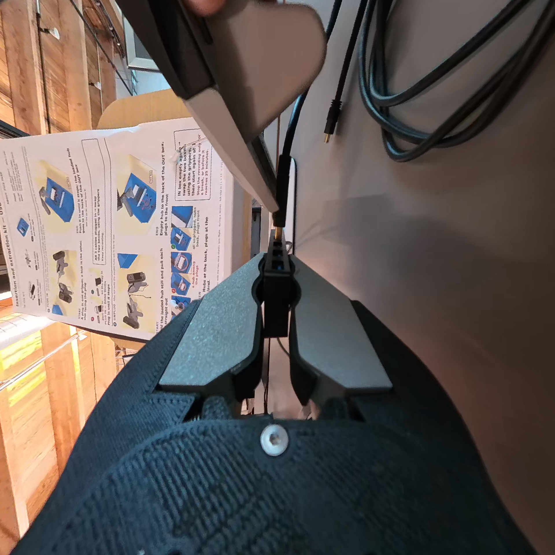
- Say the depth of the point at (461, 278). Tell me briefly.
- Approximately 100 mm.
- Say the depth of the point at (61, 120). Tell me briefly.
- Approximately 3901 mm.
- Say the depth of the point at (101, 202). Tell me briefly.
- Approximately 331 mm.
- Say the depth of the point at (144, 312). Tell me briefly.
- Approximately 322 mm.
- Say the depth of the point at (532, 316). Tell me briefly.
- Approximately 77 mm.
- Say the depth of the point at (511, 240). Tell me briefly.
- Approximately 83 mm.
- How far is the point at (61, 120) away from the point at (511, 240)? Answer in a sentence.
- My estimate is 5927 mm.
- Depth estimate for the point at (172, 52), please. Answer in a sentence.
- It's about 81 mm away.
